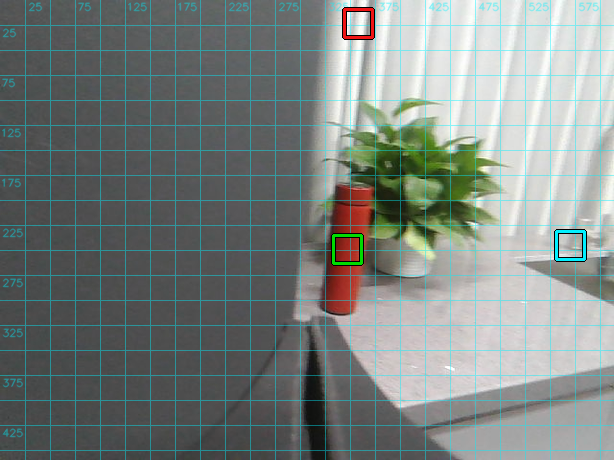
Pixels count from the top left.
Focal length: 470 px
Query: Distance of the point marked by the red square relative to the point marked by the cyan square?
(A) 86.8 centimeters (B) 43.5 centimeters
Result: A
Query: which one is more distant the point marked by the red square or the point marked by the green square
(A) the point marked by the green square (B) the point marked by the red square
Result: B
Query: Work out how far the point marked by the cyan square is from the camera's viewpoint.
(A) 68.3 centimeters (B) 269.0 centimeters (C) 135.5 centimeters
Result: C
